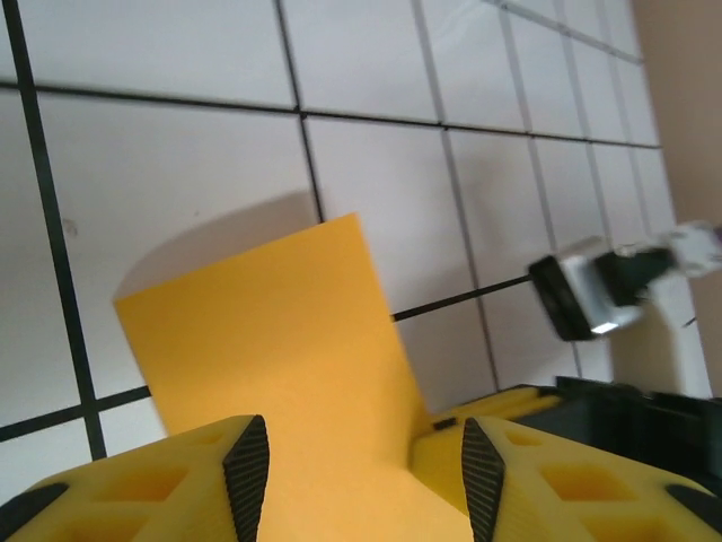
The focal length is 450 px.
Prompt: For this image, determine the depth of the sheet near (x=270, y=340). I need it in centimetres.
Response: 17.0 centimetres

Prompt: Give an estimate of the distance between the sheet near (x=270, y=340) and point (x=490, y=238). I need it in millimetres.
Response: 165 millimetres

